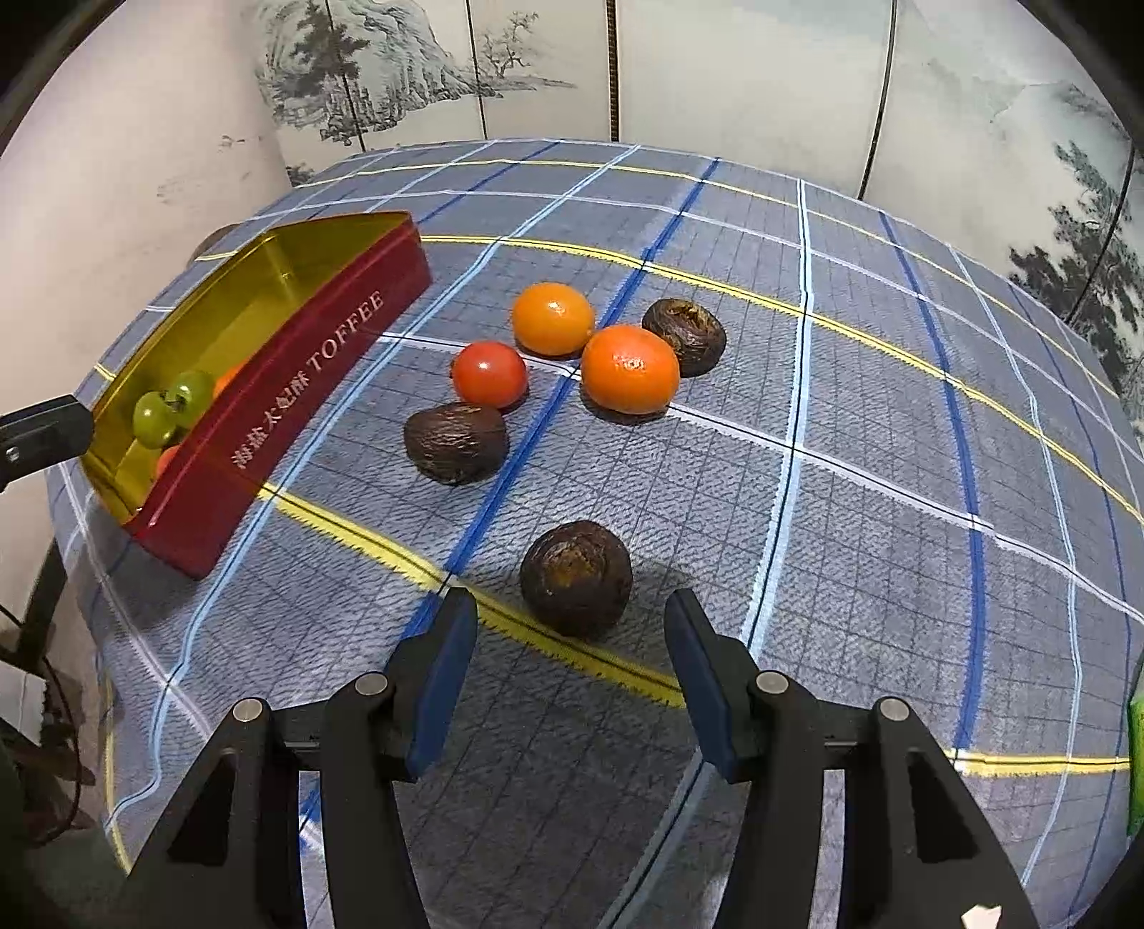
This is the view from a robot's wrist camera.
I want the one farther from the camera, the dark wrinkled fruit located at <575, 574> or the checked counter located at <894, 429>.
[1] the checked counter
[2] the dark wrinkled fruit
1
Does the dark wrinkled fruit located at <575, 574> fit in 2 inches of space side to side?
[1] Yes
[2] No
1
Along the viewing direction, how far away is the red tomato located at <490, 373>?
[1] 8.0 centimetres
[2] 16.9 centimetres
2
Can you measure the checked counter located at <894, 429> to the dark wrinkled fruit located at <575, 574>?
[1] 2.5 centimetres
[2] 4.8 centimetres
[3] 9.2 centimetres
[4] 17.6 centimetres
4
